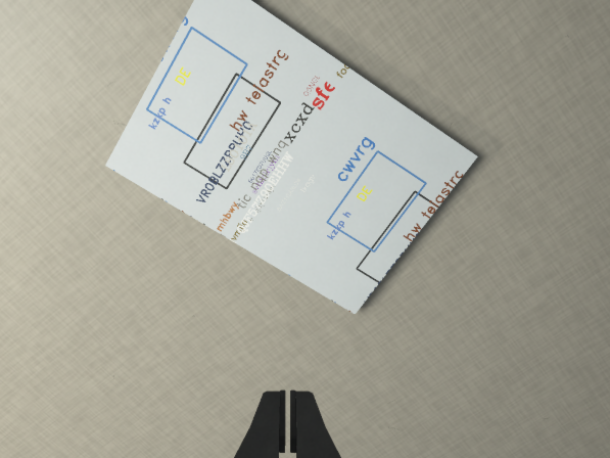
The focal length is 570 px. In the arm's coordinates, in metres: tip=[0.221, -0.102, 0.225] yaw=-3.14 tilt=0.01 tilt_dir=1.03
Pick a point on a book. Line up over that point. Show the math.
Book: at (286, 150)
Where the gripper would land: (291, 157)
Gap right in the picture ≈ -0.003 m
Gap up in the picture ≈ 0.005 m
Picture right, in the arm's axes = (cos(yaw), sin(yaw)) = (cos(-3.14), sin(-3.14)) = (-1.000, -0.002)
Picture up, in the arm's axes = (-sin(yaw), cos(yaw)) = (0.002, -1.000)
Move = gap right * picture right + gap up * picture up = -0.003 * (-1.000, -0.002) + 0.005 * (0.002, -1.000) = (0.003, -0.005) m
New position = tip + move = (0.221, -0.102) + (0.003, -0.005) = (0.224, -0.107) m
Length of the move = sqrt(0.003^2 + (-0.005)^2) = 0.006 m
Lined up before the move (within 0.02 m)? 0.006 < 0.02, so yes
